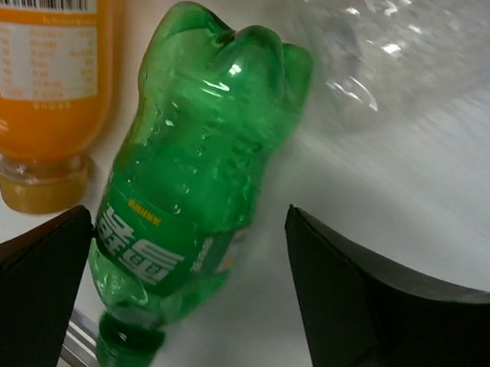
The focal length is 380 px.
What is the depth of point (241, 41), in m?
0.121
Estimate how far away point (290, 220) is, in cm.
14.9
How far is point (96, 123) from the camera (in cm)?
16.2
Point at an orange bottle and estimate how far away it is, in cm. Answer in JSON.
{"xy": [28, 64], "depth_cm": 13.0}
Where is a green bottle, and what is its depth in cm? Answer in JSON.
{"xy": [195, 169], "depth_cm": 13.1}
